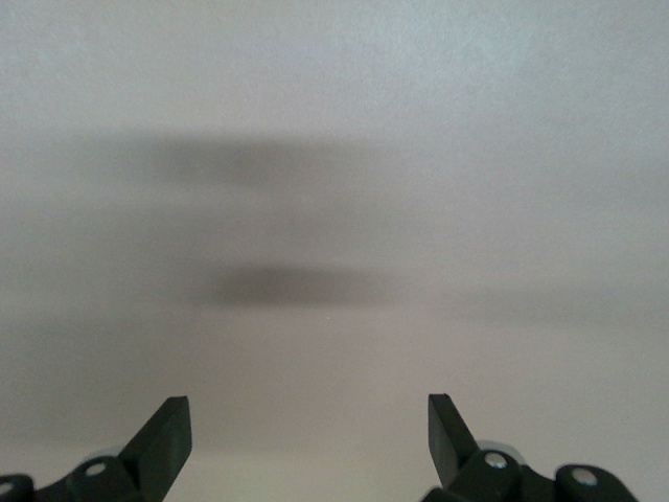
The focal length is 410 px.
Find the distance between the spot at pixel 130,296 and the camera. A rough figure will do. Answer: Estimated at 30 cm.
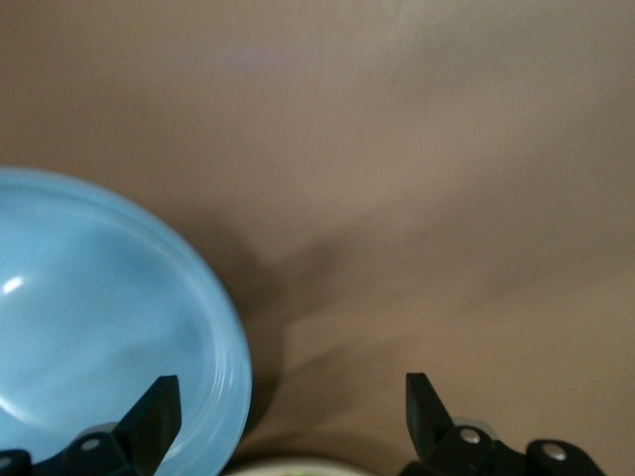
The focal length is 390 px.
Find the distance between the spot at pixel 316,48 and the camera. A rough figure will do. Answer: Estimated at 17 cm.
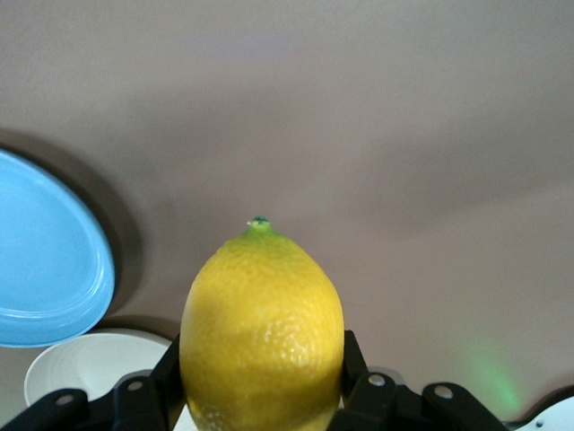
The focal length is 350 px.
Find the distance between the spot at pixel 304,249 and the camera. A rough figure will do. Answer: Estimated at 30 cm.
